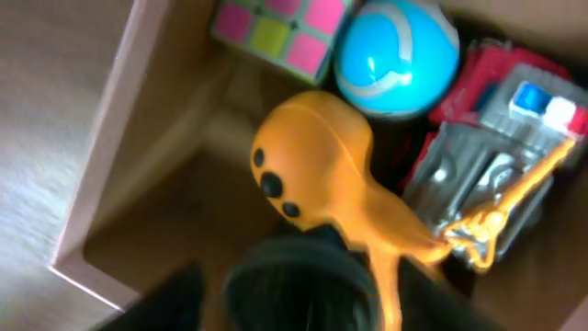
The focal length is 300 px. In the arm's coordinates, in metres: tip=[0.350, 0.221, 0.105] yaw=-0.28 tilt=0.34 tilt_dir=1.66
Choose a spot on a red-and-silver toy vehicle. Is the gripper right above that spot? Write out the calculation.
Red-and-silver toy vehicle: at (496, 130)
Where the gripper would land: (303, 229)
Error right in the image ~ 0.077 m
Error up in the image ~ 0.046 m
Image right, in the arm's axes = (cos(yaw), sin(yaw)) = (cos(-0.28), sin(-0.28)) = (0.961, -0.276)
Image up, in the arm's axes = (-sin(yaw), cos(yaw)) = (0.276, 0.961)
Move = error right * image right + error up * image up = 0.077 * (0.961, -0.276) + 0.046 * (0.276, 0.961) = (0.087, 0.023) m
New position = tip + move = (0.350, 0.221) + (0.087, 0.023) = (0.437, 0.244) m
Length of the move = sqrt(0.087**2 + 0.023**2) = 0.090 m
Lined up (within 0.02 m)? 0.090 >= 0.02, so no
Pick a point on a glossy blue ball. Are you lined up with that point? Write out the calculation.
Glossy blue ball: at (395, 50)
Where the gripper would land: (303, 229)
Error right in the image ~ 0.038 m
Error up in the image ~ 0.081 m
Image right, in the arm's axes = (cos(yaw), sin(yaw)) = (cos(-0.28), sin(-0.28)) = (0.961, -0.276)
Image up, in the arm's axes = (-sin(yaw), cos(yaw)) = (0.276, 0.961)
Move = error right * image right + error up * image up = 0.038 * (0.961, -0.276) + 0.081 * (0.276, 0.961) = (0.059, 0.067) m
New position = tip + move = (0.350, 0.221) + (0.059, 0.067) = (0.409, 0.288) m
Length of the move = sqrt(0.059**2 + 0.067**2) = 0.089 m
Lined up (within 0.02 m)? 0.089 >= 0.02, so no
